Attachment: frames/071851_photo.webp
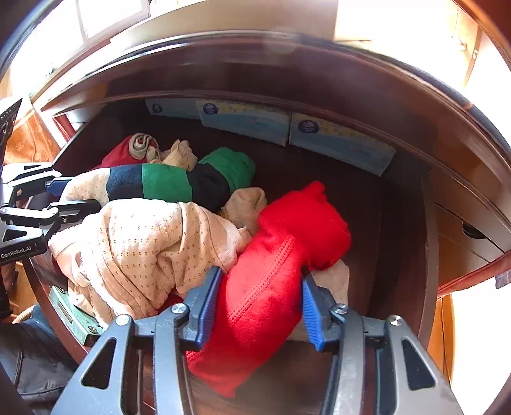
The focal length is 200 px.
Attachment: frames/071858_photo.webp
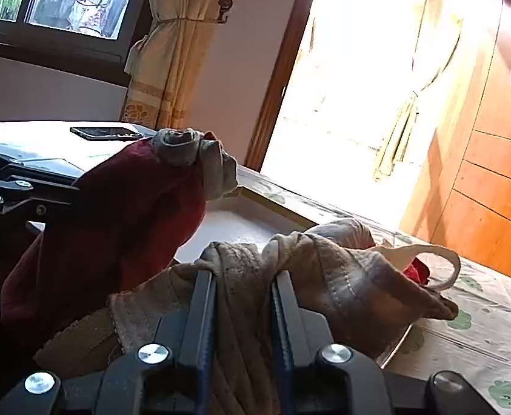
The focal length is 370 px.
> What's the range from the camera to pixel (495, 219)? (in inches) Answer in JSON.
{"value_in": 40}
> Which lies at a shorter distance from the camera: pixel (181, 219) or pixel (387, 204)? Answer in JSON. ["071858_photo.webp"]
{"value": "pixel (181, 219)"}
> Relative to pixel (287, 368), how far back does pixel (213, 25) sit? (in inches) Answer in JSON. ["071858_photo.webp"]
{"value_in": 44}
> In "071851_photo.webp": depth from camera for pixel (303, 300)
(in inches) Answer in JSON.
{"value_in": 4}
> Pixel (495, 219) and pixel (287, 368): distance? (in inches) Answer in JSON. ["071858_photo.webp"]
{"value_in": 48}
